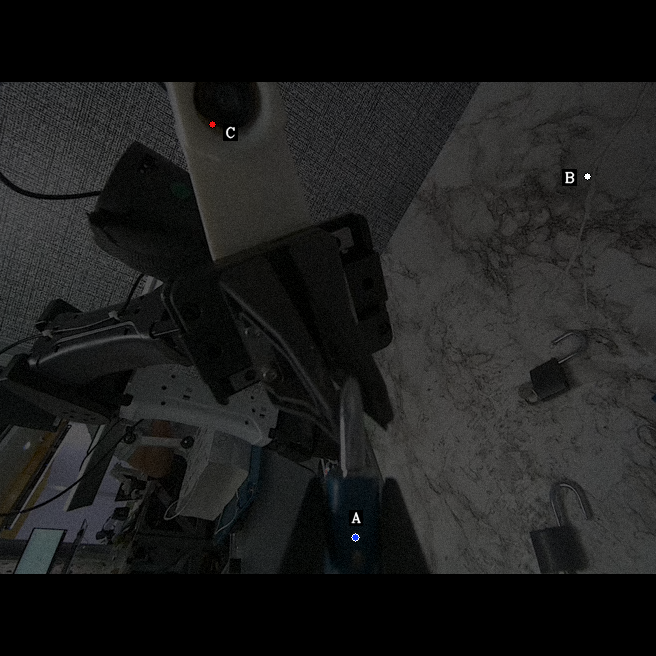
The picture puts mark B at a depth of 33.7 centimeters.
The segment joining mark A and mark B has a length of 43.8 centimeters.
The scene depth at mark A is 7.4 centimeters.
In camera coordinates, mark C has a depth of 11.2 centimeters.
